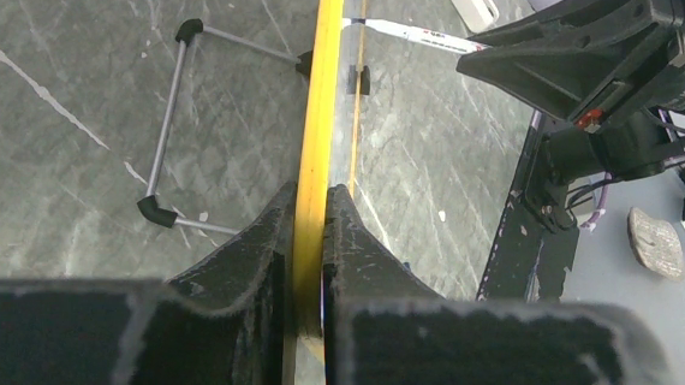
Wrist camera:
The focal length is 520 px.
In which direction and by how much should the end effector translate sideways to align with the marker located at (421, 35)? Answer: To line the gripper up with the marker located at (421, 35), it needs to move 6.0 cm right.
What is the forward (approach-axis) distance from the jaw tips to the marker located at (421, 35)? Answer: Projected onto the approach axis, the distance from the fingertips to the marker located at (421, 35) comes to 18.2 cm.
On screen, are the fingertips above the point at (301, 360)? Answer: Yes.
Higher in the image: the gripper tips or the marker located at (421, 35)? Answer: In the image, the marker located at (421, 35) appears higher than the gripper tips.
